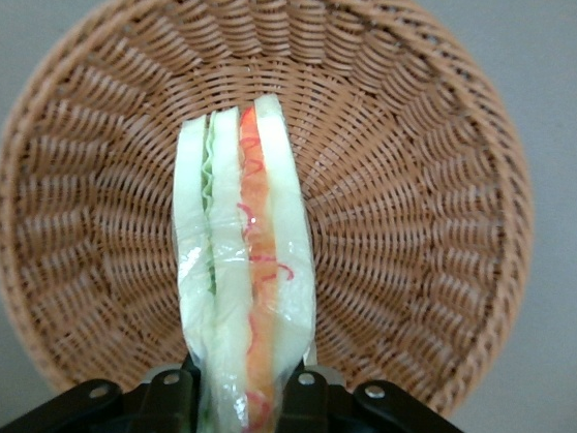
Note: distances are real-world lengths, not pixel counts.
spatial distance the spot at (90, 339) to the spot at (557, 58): 0.34 metres
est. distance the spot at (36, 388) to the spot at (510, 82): 0.39 metres
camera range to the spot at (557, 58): 0.25 metres
